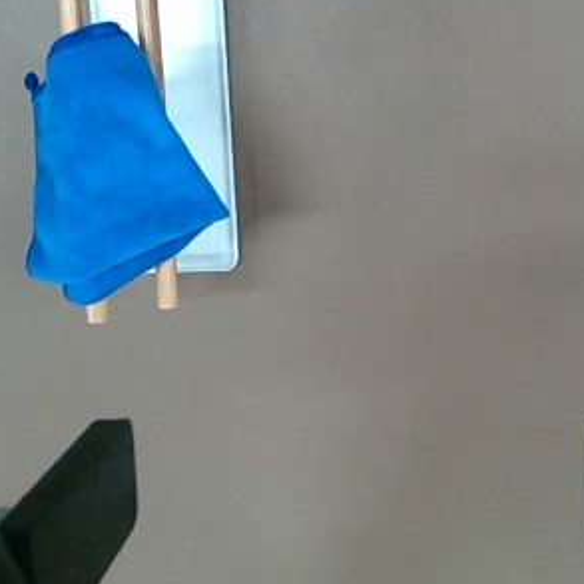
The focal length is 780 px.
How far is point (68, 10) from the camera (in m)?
0.499
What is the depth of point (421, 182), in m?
0.651
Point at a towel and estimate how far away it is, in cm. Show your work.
Location: (122, 198)
Edge pixels: (42, 82), (144, 271)
Size in pixels = sqrt((144 - 42)^2 + (271 - 82)^2) = 215 px
Actual size ≈ 14.0 cm
Distance from the camera = focal length * actual size / size in pixels = 780 * 14.0 / 215 = 50.8 cm
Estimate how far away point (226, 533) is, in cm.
69.3
